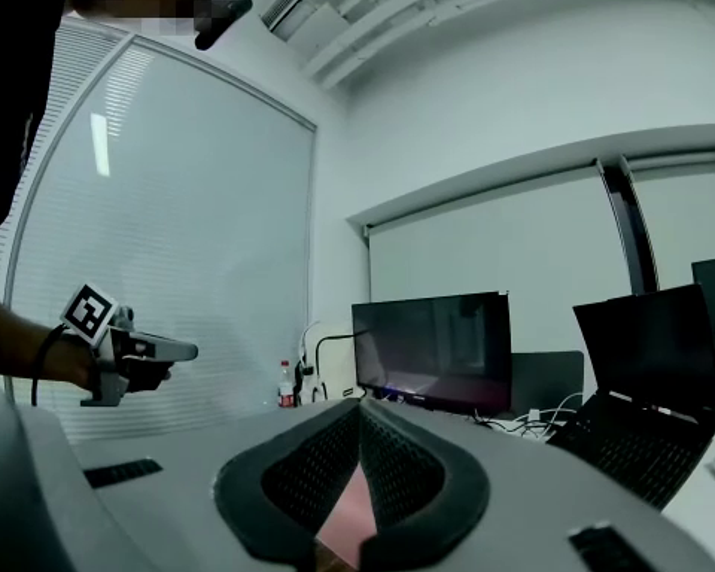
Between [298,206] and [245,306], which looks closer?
[245,306]

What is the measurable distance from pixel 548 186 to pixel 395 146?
2.778 feet

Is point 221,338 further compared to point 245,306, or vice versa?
point 245,306

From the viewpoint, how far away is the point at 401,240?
127.5 cm

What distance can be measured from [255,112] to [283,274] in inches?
35.25

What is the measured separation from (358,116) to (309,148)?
581 mm

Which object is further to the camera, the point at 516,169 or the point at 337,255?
the point at 337,255

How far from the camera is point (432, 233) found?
1149 millimetres

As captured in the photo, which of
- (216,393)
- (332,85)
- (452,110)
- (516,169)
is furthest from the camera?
(332,85)

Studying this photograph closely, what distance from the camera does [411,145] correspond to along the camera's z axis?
3.678 ft

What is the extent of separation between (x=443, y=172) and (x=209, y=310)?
1176 millimetres

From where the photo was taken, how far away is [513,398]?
0.642m

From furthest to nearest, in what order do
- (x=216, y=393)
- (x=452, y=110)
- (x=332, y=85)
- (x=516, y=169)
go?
(x=332, y=85) > (x=452, y=110) > (x=516, y=169) > (x=216, y=393)

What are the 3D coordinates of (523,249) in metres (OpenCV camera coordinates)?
(0.726, -0.162, 0.848)

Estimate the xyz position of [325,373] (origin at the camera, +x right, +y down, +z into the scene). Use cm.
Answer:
(-12.8, 34.6, 85.4)

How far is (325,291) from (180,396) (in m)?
0.799

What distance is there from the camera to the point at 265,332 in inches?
35.64

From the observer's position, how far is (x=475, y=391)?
618 millimetres

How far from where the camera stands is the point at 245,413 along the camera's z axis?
76.8cm

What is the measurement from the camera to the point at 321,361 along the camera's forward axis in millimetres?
864

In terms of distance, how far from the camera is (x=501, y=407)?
561 mm

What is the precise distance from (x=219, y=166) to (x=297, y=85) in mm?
905

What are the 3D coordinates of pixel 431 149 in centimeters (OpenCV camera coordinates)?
(38.1, -71.0, 103.8)
